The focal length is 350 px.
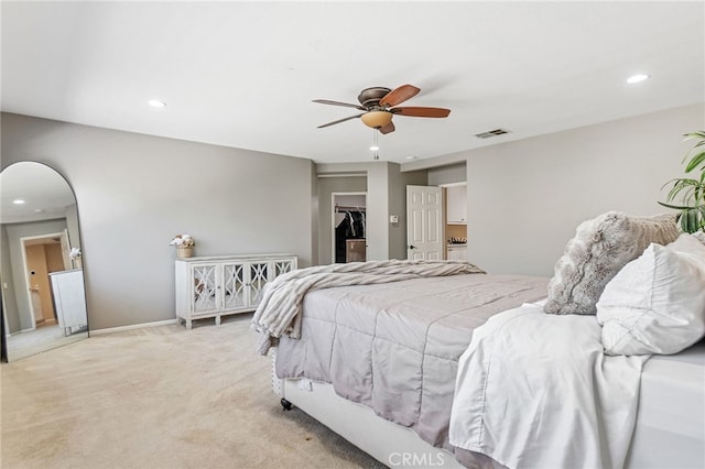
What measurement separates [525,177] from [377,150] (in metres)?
2.02

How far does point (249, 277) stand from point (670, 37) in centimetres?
450

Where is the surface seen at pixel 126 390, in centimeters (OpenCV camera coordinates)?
(-161, 111, 253)

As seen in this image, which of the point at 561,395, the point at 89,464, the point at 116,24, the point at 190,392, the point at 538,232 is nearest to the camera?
the point at 561,395

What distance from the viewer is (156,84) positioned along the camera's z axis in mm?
2904

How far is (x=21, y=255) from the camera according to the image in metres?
3.33

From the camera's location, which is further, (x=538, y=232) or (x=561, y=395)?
(x=538, y=232)

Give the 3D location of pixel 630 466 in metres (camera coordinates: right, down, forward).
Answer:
(0.72, 0.60, 0.91)

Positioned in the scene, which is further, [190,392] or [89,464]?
[190,392]

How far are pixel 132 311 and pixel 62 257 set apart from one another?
969 millimetres

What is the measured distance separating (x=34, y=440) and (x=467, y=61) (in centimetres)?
354

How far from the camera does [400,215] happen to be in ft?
20.4

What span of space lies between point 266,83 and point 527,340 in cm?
270

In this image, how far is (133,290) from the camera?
14.0ft

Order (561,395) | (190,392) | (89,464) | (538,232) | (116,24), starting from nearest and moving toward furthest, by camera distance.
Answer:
(561,395)
(89,464)
(116,24)
(190,392)
(538,232)

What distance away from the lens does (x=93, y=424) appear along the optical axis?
2.08m

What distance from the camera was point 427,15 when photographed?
2035 mm

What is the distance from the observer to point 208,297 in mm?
4316

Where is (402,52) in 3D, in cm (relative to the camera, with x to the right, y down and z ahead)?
(34, -125, 243)

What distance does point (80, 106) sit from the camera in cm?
340

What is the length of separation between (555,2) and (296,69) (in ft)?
5.56

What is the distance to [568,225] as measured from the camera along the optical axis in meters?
4.30

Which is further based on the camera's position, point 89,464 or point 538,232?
point 538,232
